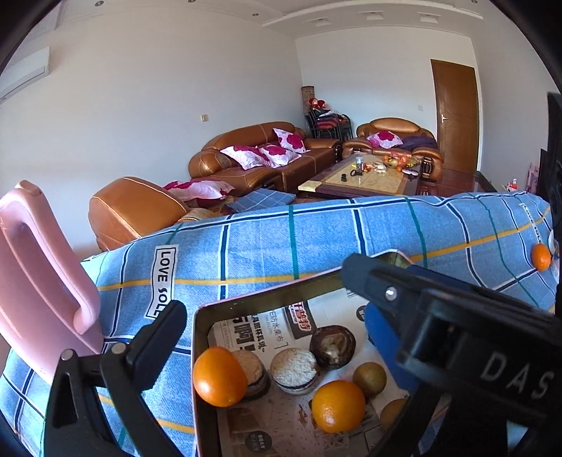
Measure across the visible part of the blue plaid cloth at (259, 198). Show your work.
Real span ≈ 42.5 cm
Edge pixels: (226, 204), (293, 194)
Apparent span = √((293 − 226)² + (204 − 194)²) = 68 px
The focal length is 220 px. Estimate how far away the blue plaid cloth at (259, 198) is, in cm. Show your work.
Depth = focal length × real span ÷ apparent span = 220 × 42.5 ÷ 68 = 137.5 cm
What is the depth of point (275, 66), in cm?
276.9
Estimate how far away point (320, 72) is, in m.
3.13
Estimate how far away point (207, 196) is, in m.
1.21
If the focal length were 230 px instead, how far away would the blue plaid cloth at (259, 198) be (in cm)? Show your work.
Depth = focal length × real span ÷ apparent span = 230 × 42.5 ÷ 68 = 143.8 cm
